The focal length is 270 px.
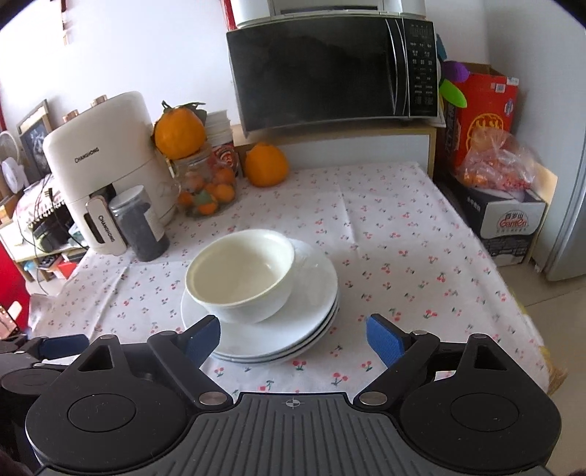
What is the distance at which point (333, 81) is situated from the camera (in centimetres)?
47.0

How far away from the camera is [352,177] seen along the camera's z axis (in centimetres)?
55.9

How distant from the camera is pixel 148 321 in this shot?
319 millimetres

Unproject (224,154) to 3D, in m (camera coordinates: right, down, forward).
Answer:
(-0.151, -0.213, 0.552)

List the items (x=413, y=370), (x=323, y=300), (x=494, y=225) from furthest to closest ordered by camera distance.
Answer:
(x=494, y=225) → (x=323, y=300) → (x=413, y=370)

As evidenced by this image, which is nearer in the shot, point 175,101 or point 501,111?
point 501,111

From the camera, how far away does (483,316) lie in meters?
0.250

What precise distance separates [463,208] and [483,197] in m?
0.096

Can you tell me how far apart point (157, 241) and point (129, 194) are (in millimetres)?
96

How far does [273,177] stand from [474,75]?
1.945 ft

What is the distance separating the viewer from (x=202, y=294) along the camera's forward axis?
0.832 feet

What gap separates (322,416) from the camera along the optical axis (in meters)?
0.051

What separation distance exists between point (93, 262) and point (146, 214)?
20.3 centimetres

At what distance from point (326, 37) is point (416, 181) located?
0.347 metres

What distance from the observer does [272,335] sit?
237mm

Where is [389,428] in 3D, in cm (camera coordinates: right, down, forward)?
(2.0, 3.7, 4.6)

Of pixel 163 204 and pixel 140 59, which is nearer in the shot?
pixel 163 204

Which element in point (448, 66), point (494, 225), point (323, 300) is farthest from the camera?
point (494, 225)

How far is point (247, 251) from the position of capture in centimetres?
29.9

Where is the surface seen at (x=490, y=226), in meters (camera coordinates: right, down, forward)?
(0.521, -0.070, 0.589)

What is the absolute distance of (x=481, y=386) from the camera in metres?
0.053

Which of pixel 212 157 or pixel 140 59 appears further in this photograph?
pixel 140 59

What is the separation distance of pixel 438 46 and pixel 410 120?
218 mm
